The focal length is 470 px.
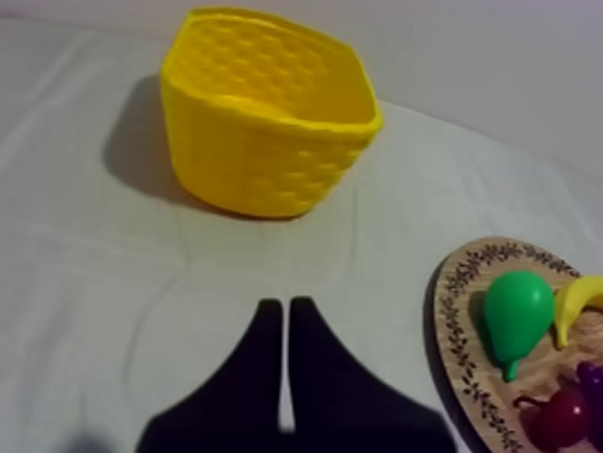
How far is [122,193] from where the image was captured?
0.400 m

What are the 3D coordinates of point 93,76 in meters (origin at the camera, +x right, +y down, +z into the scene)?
(-0.266, -0.195, 0.535)

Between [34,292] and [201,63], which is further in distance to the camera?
[201,63]

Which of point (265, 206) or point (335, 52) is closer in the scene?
point (265, 206)

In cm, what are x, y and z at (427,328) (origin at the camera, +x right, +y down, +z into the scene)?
(11.1, 8.8, 39.0)

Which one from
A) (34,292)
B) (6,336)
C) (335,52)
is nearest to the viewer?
(6,336)

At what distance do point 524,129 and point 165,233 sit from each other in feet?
2.126

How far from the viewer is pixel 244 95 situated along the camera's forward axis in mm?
548

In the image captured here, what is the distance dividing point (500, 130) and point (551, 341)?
43.6 cm

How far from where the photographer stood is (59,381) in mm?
253

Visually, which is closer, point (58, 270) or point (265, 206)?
point (58, 270)

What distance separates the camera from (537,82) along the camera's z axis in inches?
27.00

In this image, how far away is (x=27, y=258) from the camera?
314 mm

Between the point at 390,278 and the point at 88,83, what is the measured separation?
0.427m

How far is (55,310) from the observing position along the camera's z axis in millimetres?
291

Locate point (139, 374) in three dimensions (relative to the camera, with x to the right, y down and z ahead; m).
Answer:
(-0.105, 0.096, 0.278)

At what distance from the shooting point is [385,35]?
0.651 m

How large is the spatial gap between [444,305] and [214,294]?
0.202m

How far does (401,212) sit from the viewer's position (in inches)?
20.21

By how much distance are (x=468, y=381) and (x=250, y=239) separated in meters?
0.223

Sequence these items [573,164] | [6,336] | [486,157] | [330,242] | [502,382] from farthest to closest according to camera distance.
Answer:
[573,164]
[486,157]
[330,242]
[502,382]
[6,336]

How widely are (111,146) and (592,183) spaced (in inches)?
33.63

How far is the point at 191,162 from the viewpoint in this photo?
15.04 inches
